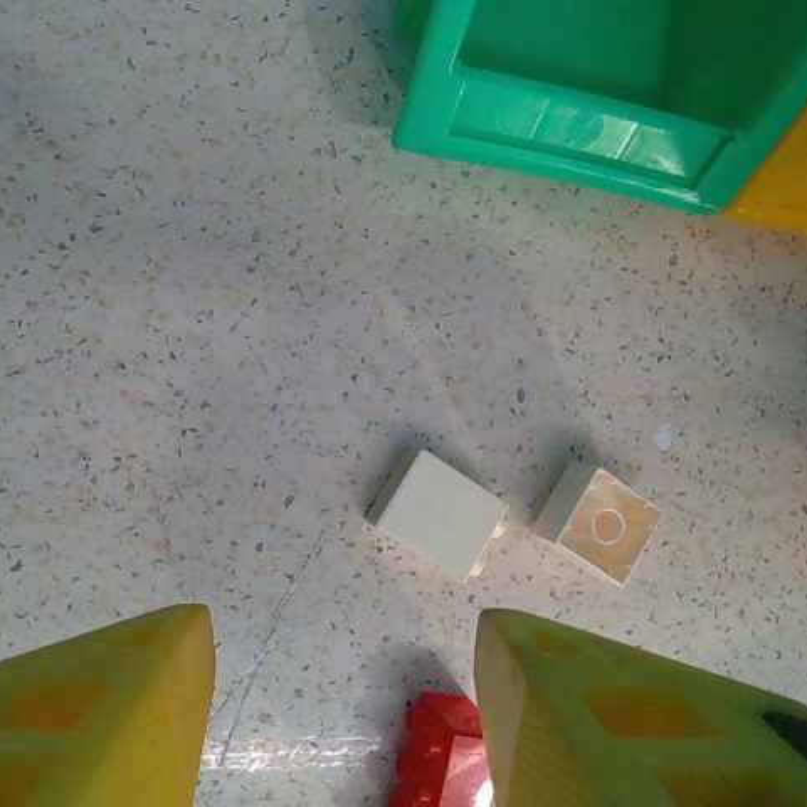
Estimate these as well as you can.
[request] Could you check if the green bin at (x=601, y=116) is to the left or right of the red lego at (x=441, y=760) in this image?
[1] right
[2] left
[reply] 1
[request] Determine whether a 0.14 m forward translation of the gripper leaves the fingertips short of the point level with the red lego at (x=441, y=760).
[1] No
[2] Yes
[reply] 1
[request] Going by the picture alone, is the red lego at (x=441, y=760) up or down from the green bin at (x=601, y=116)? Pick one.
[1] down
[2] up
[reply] 1
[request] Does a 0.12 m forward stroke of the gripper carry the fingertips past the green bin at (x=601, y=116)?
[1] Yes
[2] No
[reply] 2
